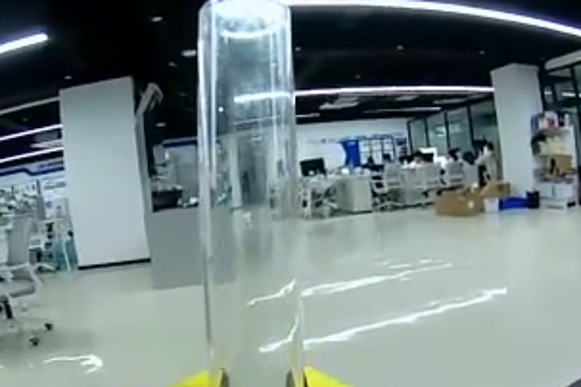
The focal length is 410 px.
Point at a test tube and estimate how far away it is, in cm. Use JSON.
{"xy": [246, 91], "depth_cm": 8.6}
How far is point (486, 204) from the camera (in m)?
5.27
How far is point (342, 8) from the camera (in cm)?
362.9
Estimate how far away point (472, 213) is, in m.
5.26
